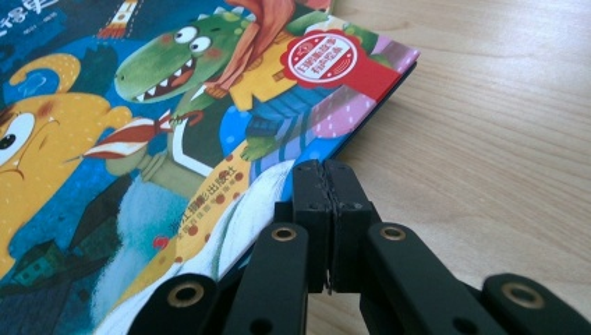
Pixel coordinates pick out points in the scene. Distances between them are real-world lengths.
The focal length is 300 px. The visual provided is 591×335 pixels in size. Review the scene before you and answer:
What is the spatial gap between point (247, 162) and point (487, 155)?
0.10 metres

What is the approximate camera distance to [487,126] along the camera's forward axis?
0.454 ft

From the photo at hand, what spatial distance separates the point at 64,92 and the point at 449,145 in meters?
0.19

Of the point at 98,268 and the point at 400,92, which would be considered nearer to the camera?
the point at 98,268

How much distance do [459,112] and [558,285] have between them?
79 mm

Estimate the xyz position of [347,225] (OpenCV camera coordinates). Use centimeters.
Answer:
(1.3, 1.4, 7.4)

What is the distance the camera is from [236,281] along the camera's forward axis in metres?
0.06

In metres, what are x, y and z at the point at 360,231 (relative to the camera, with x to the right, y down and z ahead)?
(0.016, 0.016, 0.075)

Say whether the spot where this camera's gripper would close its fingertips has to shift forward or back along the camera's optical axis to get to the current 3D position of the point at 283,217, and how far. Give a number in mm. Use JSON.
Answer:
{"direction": "back", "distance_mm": 30}

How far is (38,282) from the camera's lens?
0.338 ft

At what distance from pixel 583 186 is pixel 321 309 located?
0.373 ft

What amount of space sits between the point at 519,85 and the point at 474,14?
0.06 metres

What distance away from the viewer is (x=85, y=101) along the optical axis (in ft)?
0.47

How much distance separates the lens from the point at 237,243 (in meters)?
0.09

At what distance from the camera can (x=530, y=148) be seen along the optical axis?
130 millimetres

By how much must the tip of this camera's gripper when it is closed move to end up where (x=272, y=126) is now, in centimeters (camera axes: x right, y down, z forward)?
(-1.8, -2.3, 0.9)

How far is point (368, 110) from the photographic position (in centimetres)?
11.9

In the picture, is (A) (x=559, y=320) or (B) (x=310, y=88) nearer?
(A) (x=559, y=320)

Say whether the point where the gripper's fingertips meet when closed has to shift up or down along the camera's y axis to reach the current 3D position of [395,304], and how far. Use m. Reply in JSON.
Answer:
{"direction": "down", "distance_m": 0.019}

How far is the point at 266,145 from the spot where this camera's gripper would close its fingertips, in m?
0.03

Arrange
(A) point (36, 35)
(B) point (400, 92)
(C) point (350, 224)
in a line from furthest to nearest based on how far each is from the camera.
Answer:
1. (A) point (36, 35)
2. (B) point (400, 92)
3. (C) point (350, 224)

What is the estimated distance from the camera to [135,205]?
0.367 ft

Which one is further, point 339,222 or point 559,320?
point 339,222

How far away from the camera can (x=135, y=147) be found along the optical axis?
4.95 inches

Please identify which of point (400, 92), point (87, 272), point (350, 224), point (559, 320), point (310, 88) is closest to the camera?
point (559, 320)

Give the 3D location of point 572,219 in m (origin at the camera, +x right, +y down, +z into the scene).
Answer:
(0.105, 0.020, 0.114)
